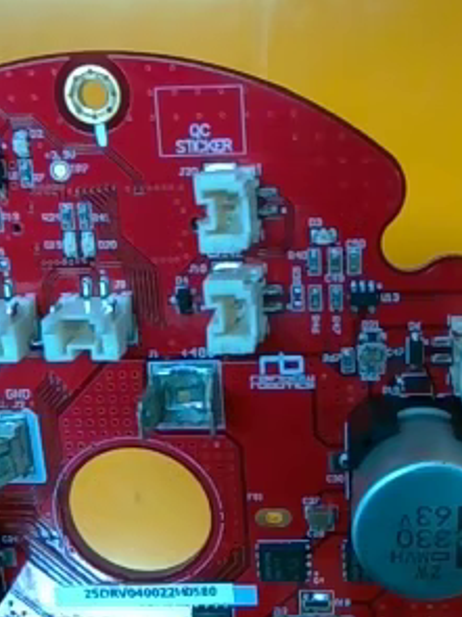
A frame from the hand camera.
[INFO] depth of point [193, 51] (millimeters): 208
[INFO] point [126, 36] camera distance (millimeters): 208
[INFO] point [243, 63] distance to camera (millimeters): 207
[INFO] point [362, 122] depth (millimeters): 207
